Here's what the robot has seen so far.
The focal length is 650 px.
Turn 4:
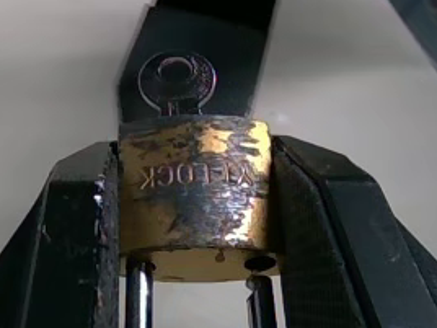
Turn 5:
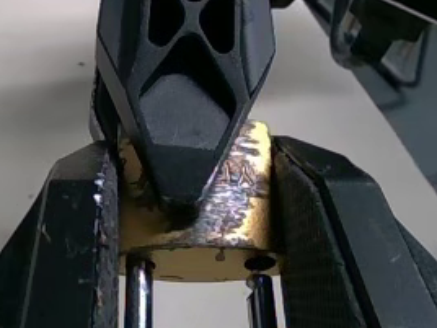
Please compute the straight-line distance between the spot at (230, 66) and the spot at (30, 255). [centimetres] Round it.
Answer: 4
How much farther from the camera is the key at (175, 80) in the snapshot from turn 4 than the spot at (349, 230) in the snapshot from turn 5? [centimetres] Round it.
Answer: 3
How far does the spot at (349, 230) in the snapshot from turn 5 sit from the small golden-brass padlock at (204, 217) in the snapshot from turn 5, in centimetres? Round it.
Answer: 2
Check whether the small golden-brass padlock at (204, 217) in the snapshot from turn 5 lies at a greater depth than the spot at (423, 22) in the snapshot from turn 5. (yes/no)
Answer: No.
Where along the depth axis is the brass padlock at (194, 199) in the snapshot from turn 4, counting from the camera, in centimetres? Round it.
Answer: 9
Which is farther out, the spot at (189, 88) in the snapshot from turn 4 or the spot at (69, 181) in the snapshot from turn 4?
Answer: spot at (189, 88) in the snapshot from turn 4
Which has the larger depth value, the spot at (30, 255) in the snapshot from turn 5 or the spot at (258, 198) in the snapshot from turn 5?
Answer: spot at (258, 198) in the snapshot from turn 5
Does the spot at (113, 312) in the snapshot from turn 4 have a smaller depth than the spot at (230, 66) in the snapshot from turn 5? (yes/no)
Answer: Yes.
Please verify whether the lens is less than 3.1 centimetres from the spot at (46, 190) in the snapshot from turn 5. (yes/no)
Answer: No.
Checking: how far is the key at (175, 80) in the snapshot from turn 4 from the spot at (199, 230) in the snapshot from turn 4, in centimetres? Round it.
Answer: 3
